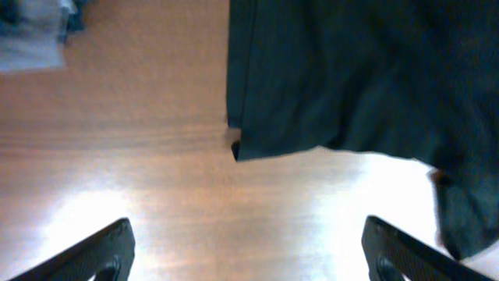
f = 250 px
### tcp to the black garment at <364, 75> along the approach axis, how far
(in centimetres) Leave out the unit.
22.8

### how to center the jaws on the black garment at <364, 75>? left or right, up or down, how much
(in centimetres)
right by 13.4 and up by 1.1

